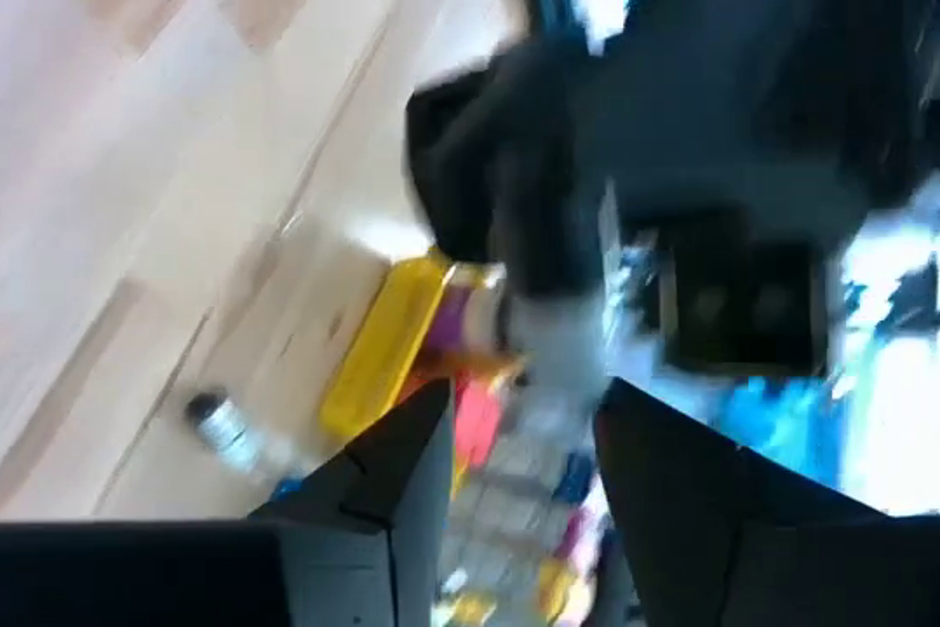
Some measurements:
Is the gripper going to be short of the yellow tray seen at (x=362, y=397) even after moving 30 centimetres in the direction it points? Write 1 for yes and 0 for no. 0
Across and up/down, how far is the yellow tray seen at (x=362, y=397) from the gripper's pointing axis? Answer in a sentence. Shift 8.0 centimetres left and 10.9 centimetres down.
